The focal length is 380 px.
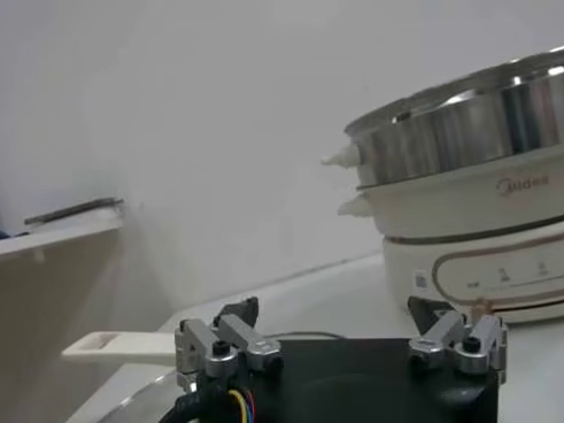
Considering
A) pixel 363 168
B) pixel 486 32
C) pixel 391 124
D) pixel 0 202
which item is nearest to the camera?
pixel 391 124

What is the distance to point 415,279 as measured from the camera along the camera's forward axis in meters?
0.37

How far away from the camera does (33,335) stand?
0.83m

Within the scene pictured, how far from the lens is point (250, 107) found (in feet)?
2.44

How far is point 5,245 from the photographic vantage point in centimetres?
50.5

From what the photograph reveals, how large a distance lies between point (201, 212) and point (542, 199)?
614 millimetres

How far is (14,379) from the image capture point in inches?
33.43

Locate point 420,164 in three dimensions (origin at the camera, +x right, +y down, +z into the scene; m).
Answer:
(0.124, -0.042, 0.329)

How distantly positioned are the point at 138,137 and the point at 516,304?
0.70 metres

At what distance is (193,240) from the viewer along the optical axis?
0.79 m

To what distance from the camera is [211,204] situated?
2.537 ft

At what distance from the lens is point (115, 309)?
2.677ft

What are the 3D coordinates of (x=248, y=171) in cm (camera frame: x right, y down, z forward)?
(-6.5, -7.8, 76.0)

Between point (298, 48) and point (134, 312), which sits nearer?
point (298, 48)

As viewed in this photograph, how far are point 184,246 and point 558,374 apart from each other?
2.195 ft

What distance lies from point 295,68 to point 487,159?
0.51 meters

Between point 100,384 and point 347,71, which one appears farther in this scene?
point 100,384

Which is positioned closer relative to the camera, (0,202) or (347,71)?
(347,71)

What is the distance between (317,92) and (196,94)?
0.768 feet

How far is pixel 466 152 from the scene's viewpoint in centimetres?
30.1

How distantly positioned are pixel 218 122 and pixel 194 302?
0.37 metres

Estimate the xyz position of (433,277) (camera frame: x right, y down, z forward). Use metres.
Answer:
(0.147, 0.064, 0.355)

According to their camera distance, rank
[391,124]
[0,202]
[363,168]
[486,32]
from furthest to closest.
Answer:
[0,202] → [486,32] → [363,168] → [391,124]
